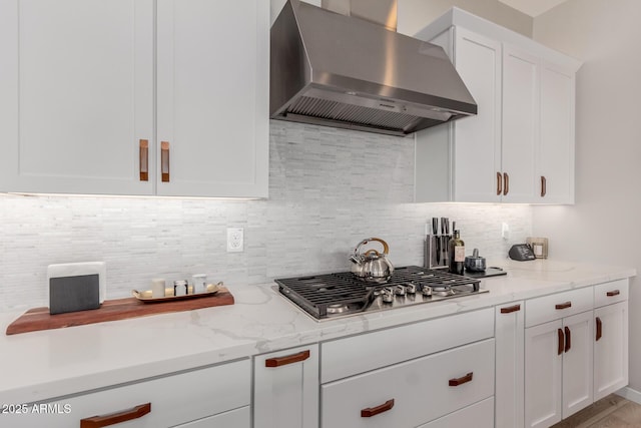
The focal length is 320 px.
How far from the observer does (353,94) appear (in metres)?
1.33

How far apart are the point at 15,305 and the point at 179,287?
1.93ft

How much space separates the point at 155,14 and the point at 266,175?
2.30ft

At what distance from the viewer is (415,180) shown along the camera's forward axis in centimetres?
209

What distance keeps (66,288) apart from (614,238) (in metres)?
3.15

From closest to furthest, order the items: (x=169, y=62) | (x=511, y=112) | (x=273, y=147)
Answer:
(x=169, y=62)
(x=273, y=147)
(x=511, y=112)

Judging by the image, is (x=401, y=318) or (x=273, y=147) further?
(x=273, y=147)

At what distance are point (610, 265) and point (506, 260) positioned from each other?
0.64 m

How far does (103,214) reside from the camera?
1.33 m

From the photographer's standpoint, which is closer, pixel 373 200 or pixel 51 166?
pixel 51 166

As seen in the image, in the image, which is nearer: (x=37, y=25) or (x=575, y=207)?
(x=37, y=25)

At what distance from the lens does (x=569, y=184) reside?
236 centimetres

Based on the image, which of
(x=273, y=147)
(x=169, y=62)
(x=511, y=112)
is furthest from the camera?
(x=511, y=112)

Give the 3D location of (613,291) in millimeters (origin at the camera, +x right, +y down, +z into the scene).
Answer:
(1835, 483, 1995)

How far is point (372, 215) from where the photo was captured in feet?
6.43

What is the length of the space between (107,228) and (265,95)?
0.87 meters

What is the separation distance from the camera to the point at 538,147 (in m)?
2.15

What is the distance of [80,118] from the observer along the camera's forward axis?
3.47 ft

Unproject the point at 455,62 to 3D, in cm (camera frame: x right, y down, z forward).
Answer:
(75, -84, 177)

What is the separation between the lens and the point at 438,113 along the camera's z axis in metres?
1.64

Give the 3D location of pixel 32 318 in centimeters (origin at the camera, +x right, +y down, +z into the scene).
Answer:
(-96, 35, 106)

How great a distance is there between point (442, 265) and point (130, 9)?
82.0 inches

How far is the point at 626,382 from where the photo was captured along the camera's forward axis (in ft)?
6.91
